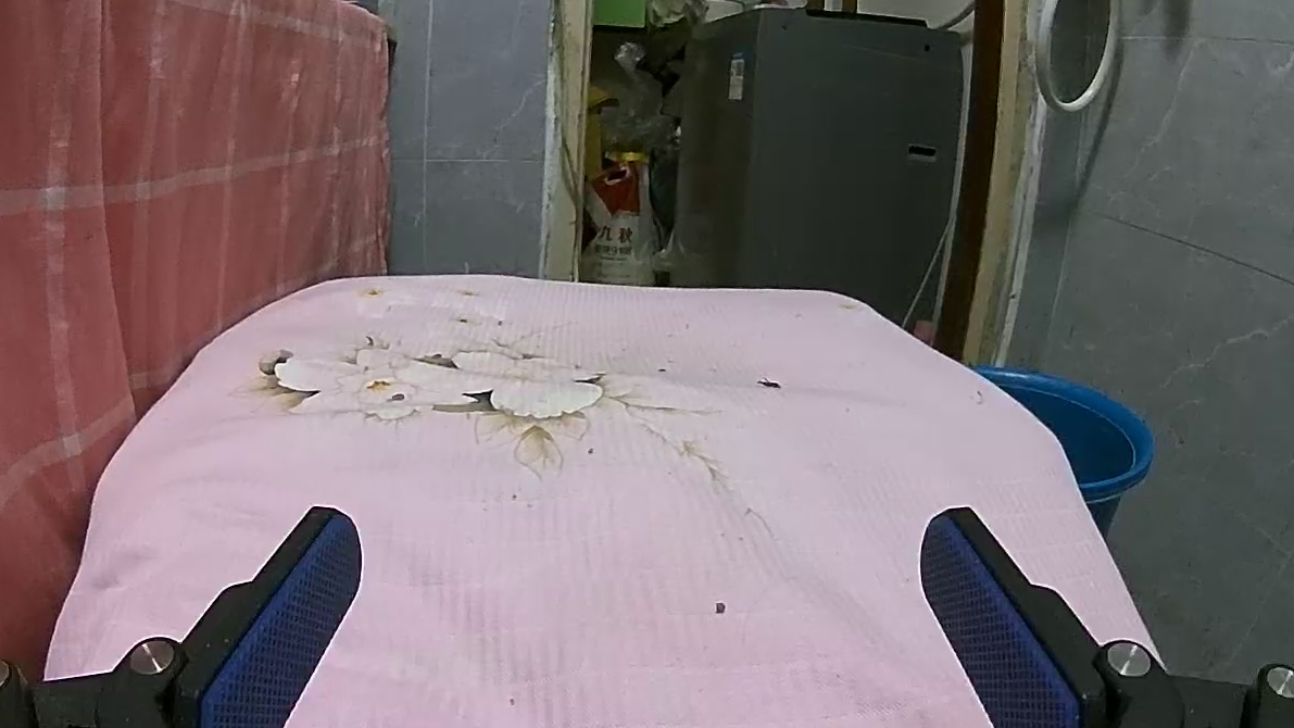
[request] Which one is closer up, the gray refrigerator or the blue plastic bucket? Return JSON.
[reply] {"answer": "blue plastic bucket"}
